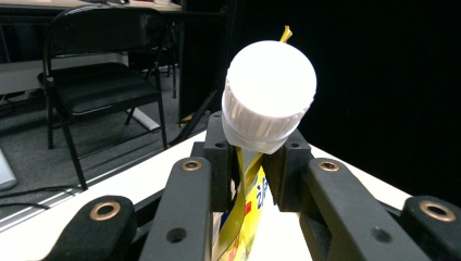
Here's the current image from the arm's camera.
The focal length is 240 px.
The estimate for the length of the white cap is three centimetres.
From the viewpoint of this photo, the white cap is seven centimetres away.
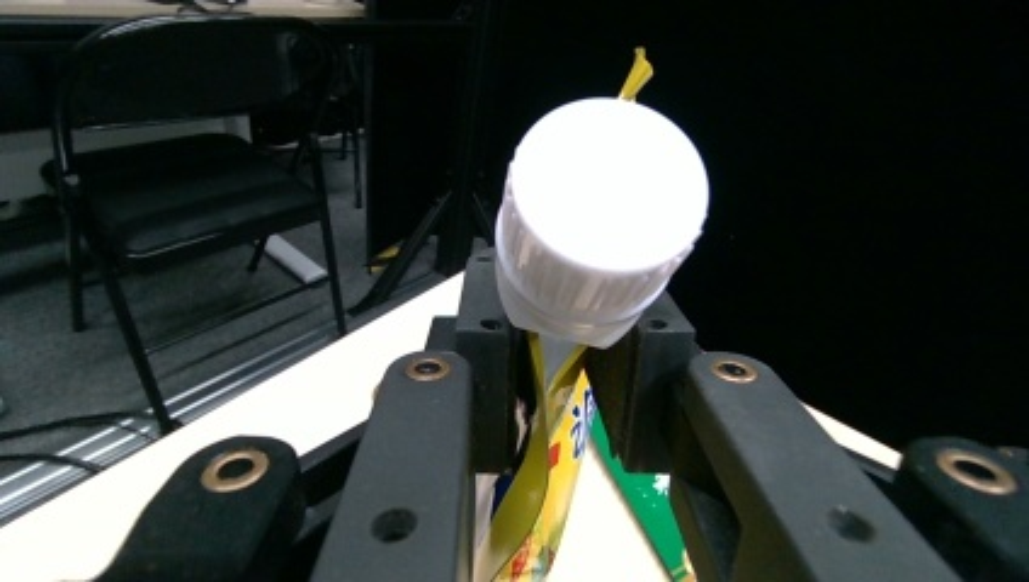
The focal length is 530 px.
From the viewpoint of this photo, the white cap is seven centimetres away.
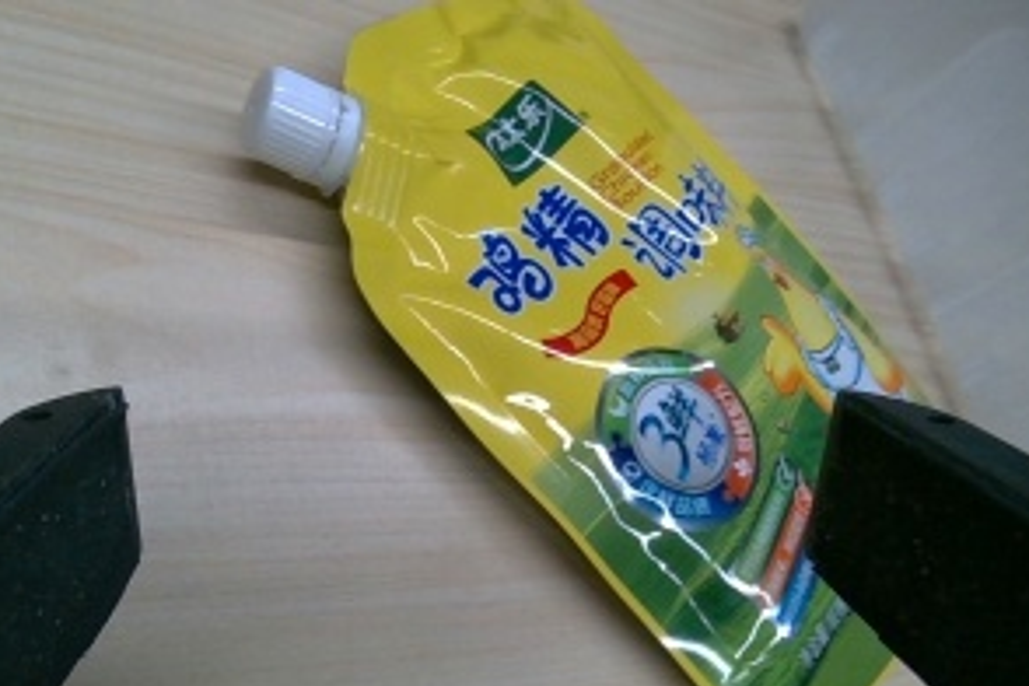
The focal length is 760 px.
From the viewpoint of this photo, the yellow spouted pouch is eighteen centimetres away.
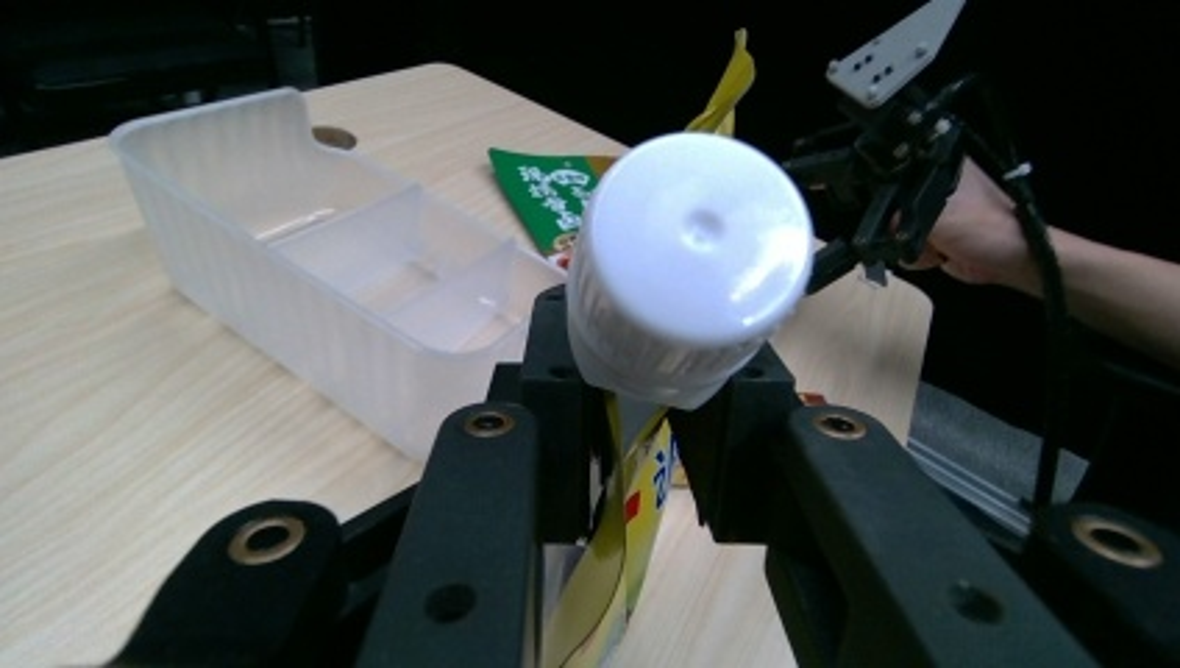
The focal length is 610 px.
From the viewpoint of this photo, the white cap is seven centimetres away.
